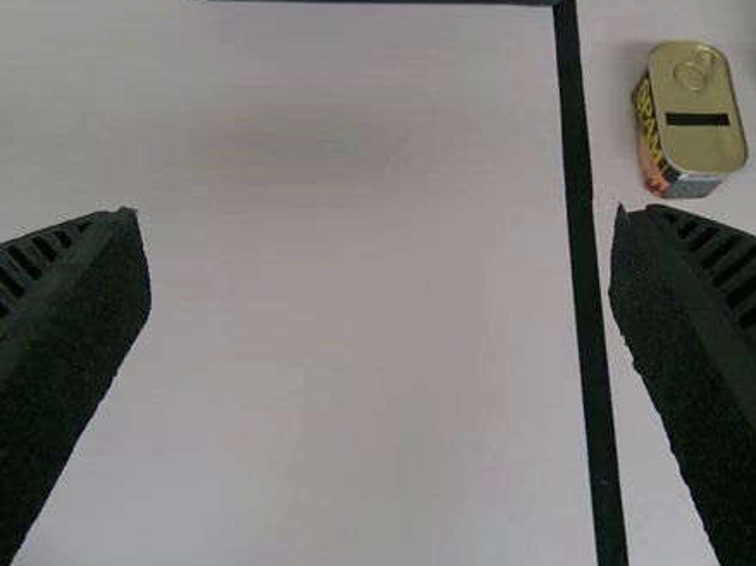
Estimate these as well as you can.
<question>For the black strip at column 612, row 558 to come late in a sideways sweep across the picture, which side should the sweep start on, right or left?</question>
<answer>left</answer>
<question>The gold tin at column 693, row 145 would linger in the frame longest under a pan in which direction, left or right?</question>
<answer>right</answer>
